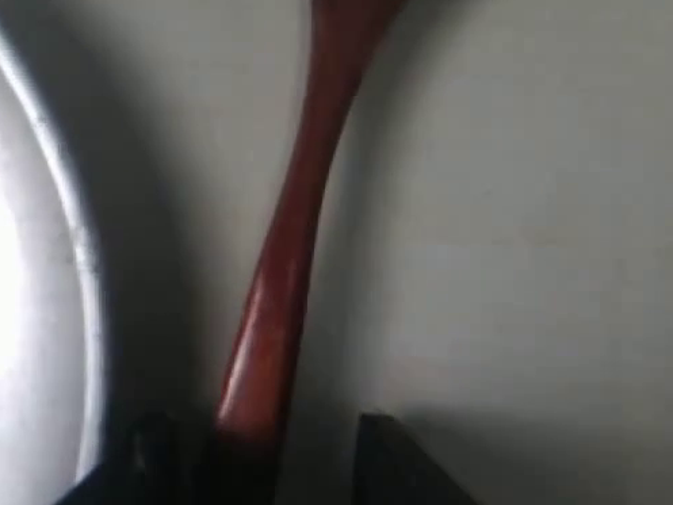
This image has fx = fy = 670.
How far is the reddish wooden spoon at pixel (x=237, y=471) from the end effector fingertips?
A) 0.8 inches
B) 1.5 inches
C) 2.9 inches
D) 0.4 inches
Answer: D
